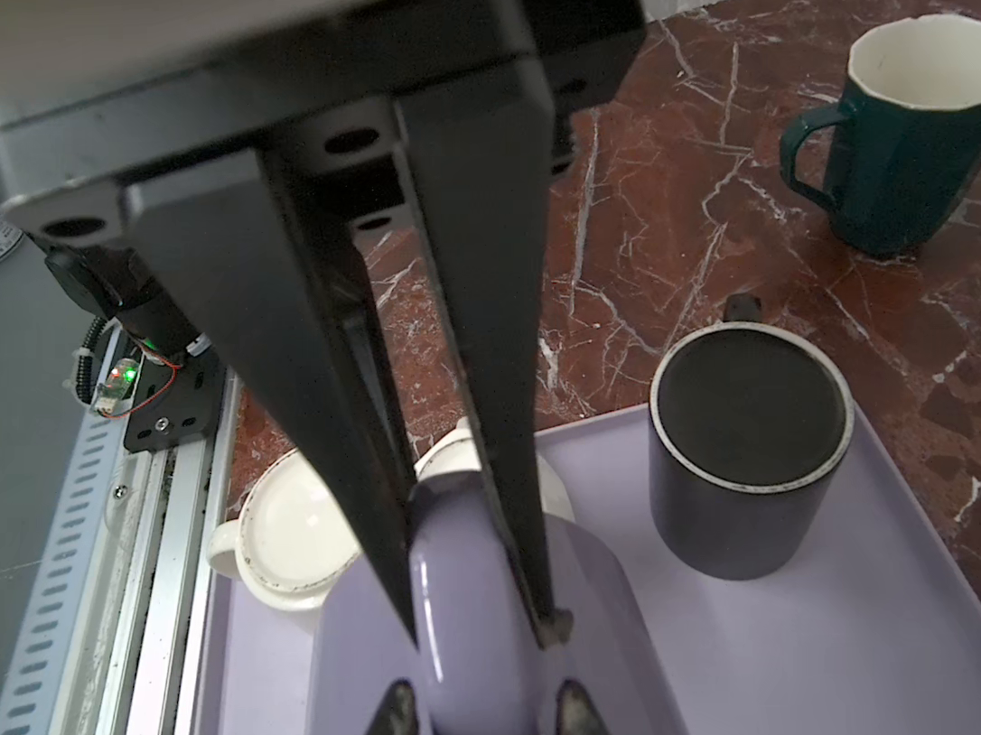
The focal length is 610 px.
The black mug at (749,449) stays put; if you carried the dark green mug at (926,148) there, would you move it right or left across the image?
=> left
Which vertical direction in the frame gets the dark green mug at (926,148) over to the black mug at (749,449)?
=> down
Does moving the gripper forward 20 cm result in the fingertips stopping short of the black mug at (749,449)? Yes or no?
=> no
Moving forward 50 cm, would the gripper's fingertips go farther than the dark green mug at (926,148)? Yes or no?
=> yes
